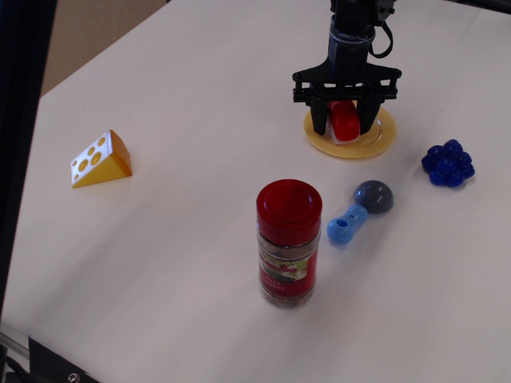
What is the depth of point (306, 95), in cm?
47.9
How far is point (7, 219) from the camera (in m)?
0.164
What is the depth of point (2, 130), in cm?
15.0
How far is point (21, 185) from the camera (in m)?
0.163
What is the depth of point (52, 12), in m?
0.149
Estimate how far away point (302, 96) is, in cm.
48.0
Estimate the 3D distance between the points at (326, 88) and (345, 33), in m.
0.070
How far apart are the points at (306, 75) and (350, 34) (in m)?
0.063
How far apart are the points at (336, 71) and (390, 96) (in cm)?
7.1
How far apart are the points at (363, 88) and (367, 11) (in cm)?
9.7
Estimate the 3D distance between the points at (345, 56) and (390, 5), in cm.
5.6
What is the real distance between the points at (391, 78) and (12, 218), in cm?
38.6
